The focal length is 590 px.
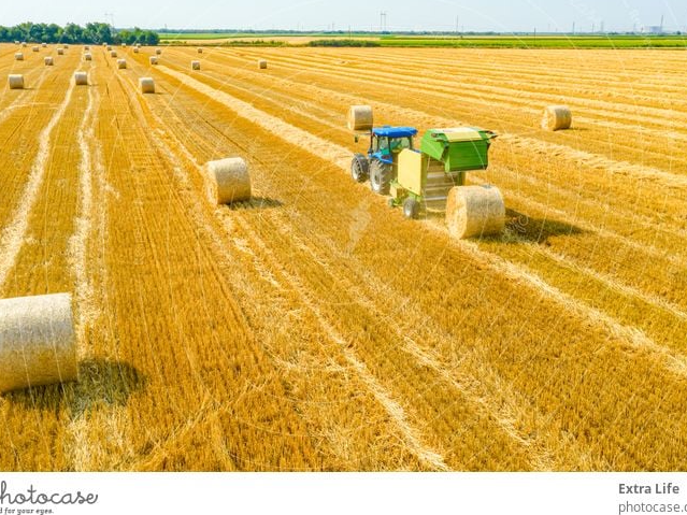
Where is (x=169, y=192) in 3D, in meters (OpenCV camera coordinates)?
(-4.56, -1.69, 15.66)

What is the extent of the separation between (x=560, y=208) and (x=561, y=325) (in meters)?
6.45

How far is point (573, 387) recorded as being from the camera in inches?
280

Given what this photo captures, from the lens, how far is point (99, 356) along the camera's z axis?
26.2 ft

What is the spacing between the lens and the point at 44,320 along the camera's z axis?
710 centimetres

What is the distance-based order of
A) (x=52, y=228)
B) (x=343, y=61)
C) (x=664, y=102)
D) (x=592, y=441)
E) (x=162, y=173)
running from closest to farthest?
1. (x=592, y=441)
2. (x=52, y=228)
3. (x=162, y=173)
4. (x=664, y=102)
5. (x=343, y=61)

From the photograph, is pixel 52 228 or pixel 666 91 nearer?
pixel 52 228

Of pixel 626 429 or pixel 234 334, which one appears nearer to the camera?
pixel 626 429

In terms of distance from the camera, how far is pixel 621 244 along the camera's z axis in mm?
11826

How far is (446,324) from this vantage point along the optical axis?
8739 mm

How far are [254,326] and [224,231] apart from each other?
15.2ft

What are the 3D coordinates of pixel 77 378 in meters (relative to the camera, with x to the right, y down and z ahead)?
(-3.26, 1.49, 7.38)

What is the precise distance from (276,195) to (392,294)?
6745 mm

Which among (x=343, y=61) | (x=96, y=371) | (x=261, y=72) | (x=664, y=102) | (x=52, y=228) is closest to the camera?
(x=96, y=371)

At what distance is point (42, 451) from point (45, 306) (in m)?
1.79

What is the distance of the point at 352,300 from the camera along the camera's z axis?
31.5 feet

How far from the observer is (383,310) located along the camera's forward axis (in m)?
9.26

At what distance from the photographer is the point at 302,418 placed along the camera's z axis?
6730mm

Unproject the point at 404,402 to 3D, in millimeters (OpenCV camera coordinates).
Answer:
(721, 1704, 6951)

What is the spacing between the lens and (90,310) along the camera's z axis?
9272mm

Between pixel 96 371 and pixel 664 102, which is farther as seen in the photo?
pixel 664 102

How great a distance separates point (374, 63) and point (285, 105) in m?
26.5

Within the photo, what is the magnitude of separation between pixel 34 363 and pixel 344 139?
17.1m
